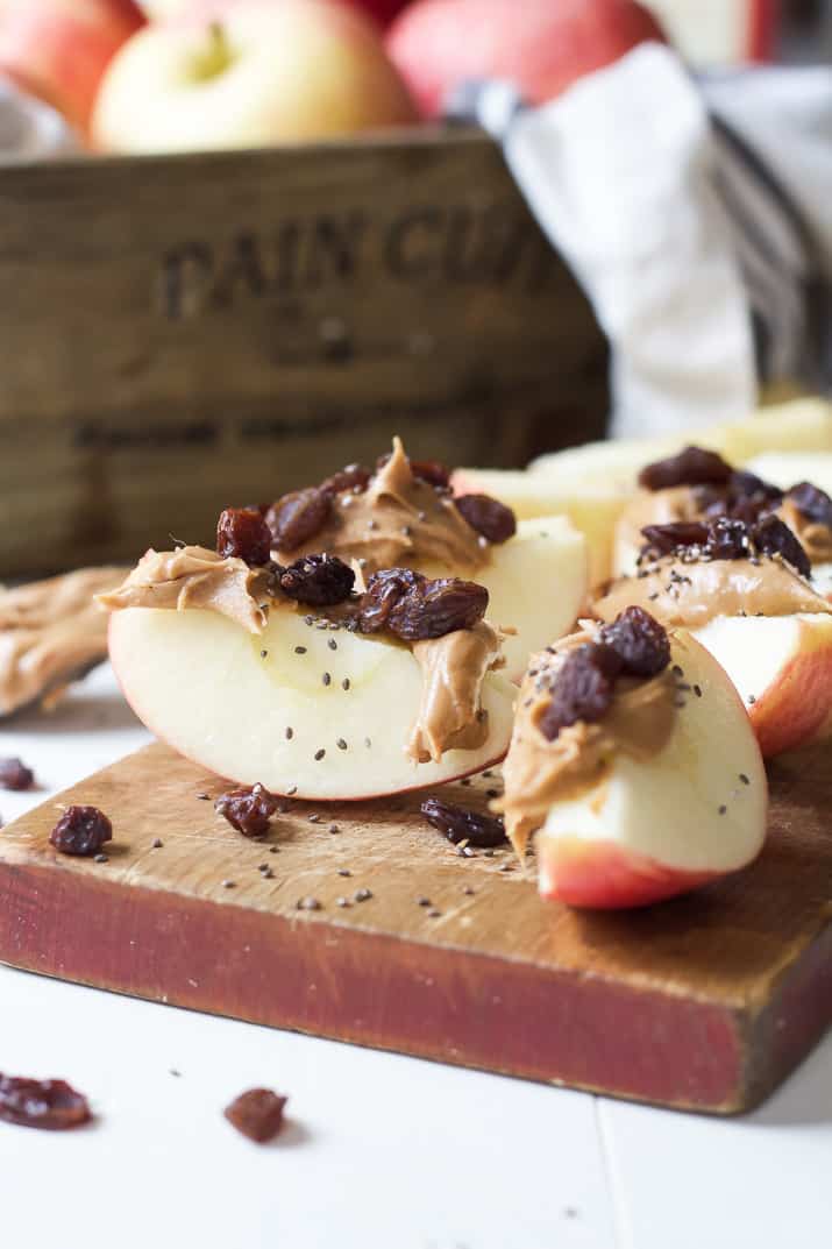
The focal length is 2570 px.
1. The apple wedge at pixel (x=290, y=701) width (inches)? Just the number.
1.2
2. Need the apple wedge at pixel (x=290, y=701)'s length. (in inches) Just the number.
2.8
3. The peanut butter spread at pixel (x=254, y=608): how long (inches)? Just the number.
2.7
